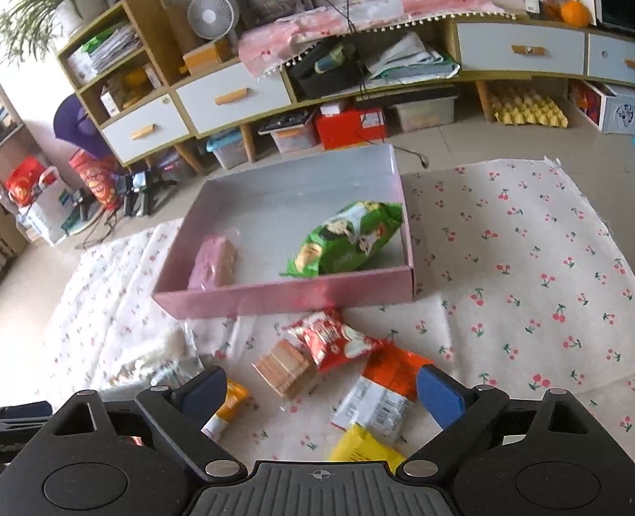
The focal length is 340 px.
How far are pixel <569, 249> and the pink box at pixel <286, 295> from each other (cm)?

27.4

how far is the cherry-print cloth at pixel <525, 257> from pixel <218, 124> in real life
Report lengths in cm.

109.3

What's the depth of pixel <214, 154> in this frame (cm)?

123.4

